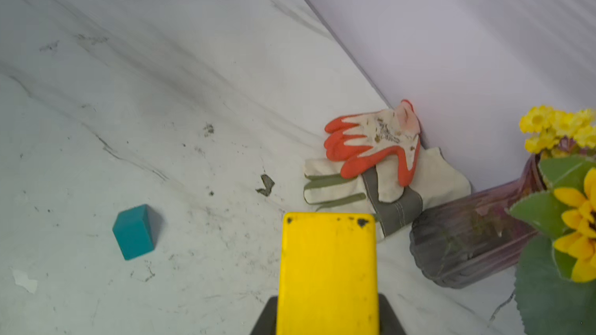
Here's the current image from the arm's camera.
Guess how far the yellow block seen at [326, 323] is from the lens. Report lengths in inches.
2.9 inches

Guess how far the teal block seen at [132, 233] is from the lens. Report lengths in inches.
11.7 inches

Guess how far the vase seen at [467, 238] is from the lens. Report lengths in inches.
11.7 inches

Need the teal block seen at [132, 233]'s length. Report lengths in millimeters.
53 millimeters

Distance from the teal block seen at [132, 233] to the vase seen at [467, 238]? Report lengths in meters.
0.376 meters

